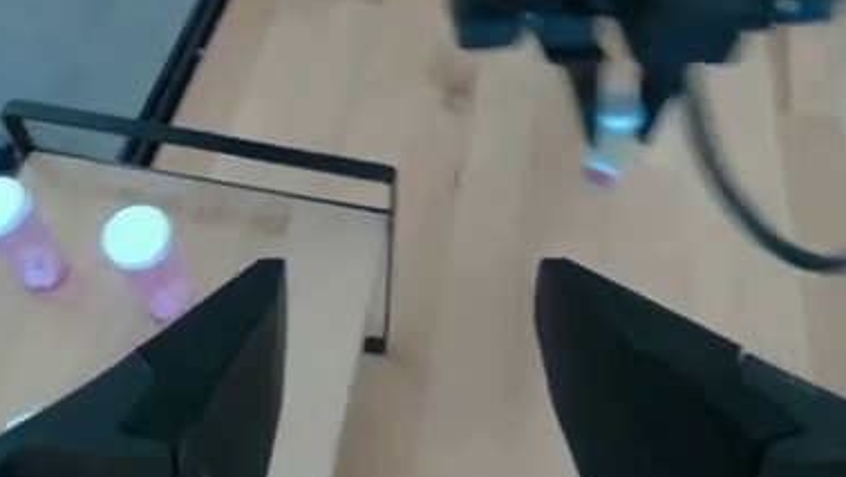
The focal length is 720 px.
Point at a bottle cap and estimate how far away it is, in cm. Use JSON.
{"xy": [139, 227], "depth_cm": 29.0}
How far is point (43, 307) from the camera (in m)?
0.337
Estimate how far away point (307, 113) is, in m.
0.594
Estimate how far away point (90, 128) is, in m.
0.362
